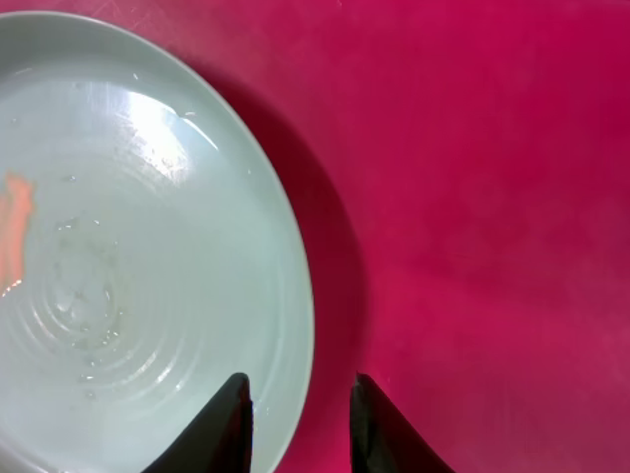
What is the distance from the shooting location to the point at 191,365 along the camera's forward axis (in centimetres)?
15.0

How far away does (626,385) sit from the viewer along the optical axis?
5.17 inches

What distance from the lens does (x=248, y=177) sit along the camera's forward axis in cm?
13.7

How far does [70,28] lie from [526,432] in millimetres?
191

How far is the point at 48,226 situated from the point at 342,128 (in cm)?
11.3

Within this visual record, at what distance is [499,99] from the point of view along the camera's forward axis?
12.7 cm

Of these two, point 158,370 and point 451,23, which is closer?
point 451,23

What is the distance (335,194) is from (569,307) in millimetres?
78

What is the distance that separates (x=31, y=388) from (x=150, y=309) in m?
0.065

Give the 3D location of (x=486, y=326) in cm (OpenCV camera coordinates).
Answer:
(5.3, 2.8, 13.6)

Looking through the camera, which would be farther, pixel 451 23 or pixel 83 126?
pixel 83 126

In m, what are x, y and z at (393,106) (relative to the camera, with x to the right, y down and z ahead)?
(0.024, -0.040, 0.133)

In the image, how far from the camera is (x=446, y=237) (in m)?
0.135

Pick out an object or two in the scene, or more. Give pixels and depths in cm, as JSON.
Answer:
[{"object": "red tray", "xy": [545, 197], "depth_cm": 12.9}, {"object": "aqua plate", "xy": [79, 237], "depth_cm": 15.4}]

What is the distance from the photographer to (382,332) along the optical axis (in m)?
0.142

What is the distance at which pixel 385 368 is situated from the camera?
0.143 m

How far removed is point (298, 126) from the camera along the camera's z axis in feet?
0.455
